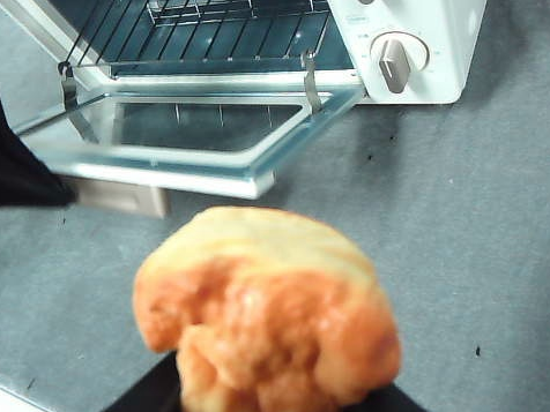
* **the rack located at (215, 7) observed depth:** 54.5 centimetres
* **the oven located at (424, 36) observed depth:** 31.7 centimetres
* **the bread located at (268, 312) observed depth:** 8.0 centimetres
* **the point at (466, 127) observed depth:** 38.2 centimetres
